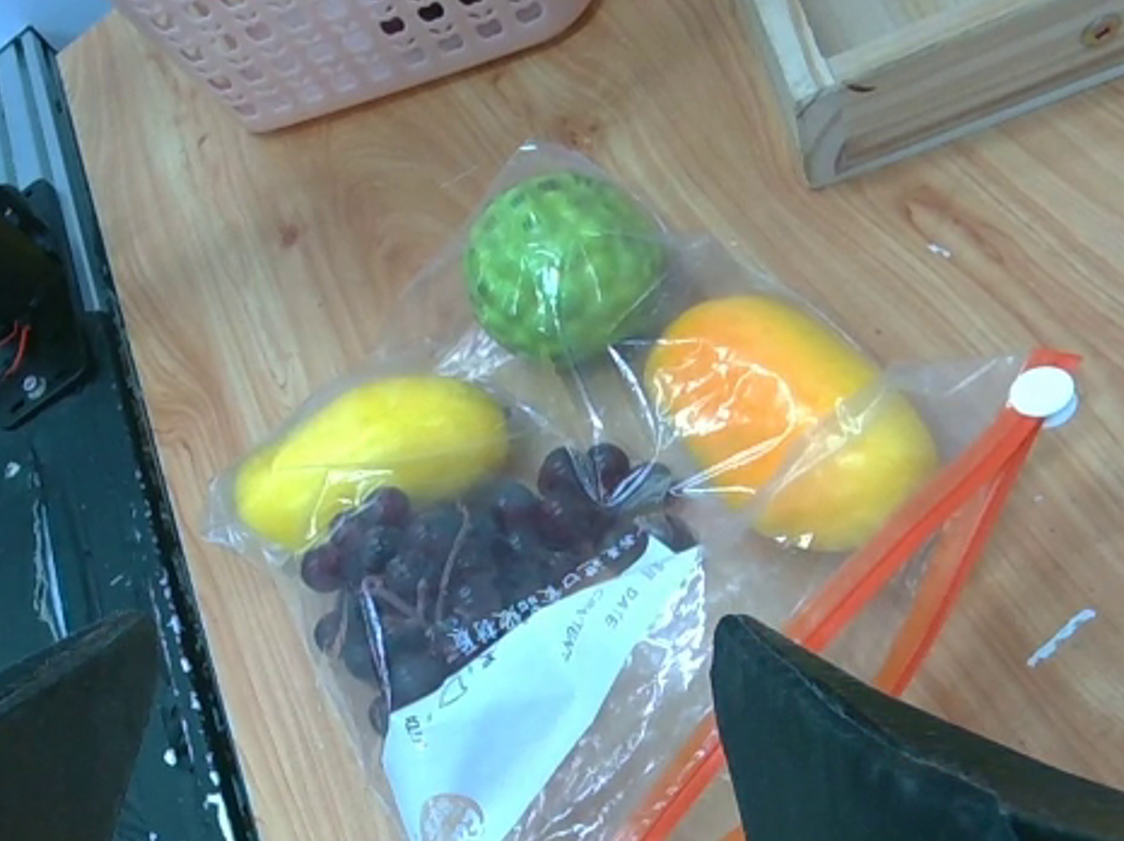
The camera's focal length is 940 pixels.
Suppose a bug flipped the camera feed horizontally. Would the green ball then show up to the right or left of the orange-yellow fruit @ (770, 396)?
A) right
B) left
A
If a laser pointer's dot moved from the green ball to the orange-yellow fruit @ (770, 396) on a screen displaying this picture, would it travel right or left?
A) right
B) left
A
